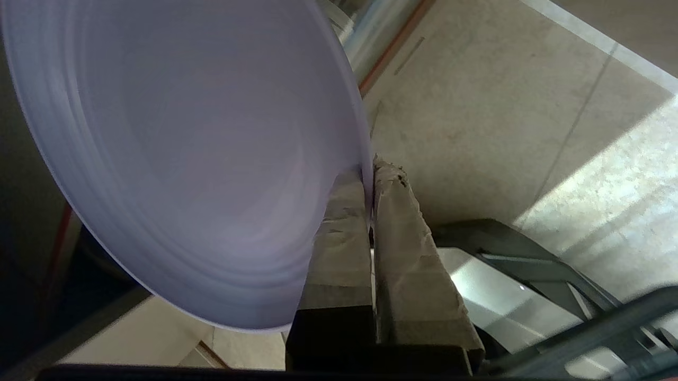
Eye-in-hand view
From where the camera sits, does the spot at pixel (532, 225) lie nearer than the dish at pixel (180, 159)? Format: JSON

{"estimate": false}

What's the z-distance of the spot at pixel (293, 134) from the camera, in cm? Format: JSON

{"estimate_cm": 16.1}

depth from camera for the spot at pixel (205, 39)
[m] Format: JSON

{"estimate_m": 0.156}

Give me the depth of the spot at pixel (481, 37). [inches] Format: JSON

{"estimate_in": 23.4}

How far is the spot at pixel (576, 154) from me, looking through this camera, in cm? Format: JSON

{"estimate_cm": 60.2}

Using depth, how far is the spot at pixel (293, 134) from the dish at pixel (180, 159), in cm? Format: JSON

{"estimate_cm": 7.4}

